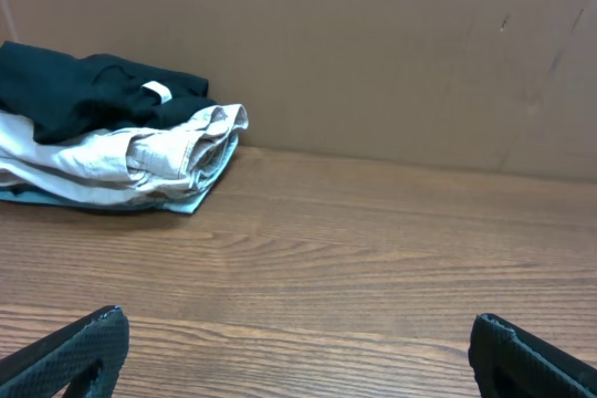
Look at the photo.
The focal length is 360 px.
Operator: How much must you move, and which ways, to put your fingers on the black garment located at column 81, row 95? Roughly is fine.
Robot: left: 21 cm, up: 1 cm, forward: 28 cm
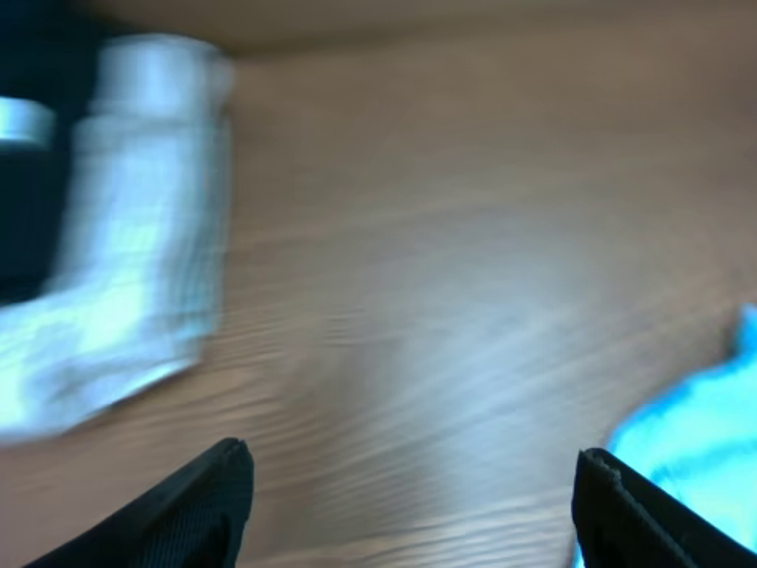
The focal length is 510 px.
Operator: How much must you move, and which ways, to put your fingers on the black garment located at column 13, row 48? Roughly is fine.
Robot: left: 23 cm, up: 7 cm, forward: 25 cm
